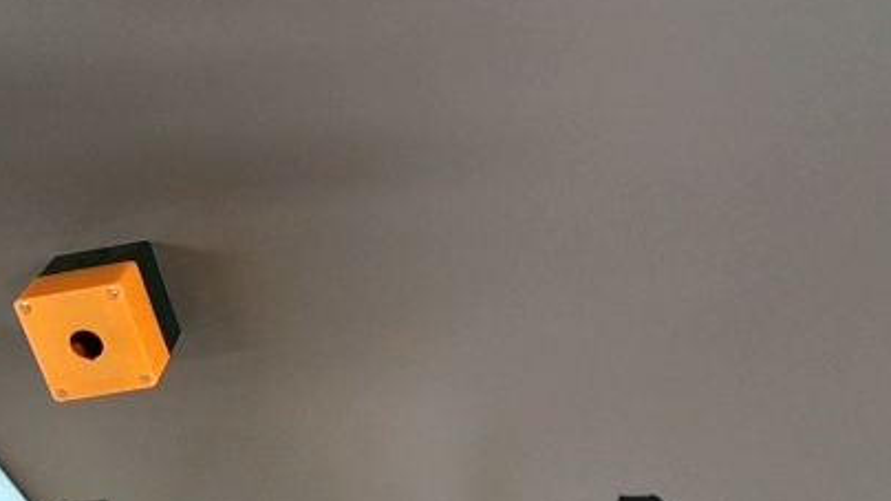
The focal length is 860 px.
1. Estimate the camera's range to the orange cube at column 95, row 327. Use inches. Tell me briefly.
The z-distance from the camera to the orange cube at column 95, row 327 is 21 inches.
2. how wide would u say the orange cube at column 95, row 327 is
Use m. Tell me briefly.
The orange cube at column 95, row 327 is roughly 0.09 metres across.
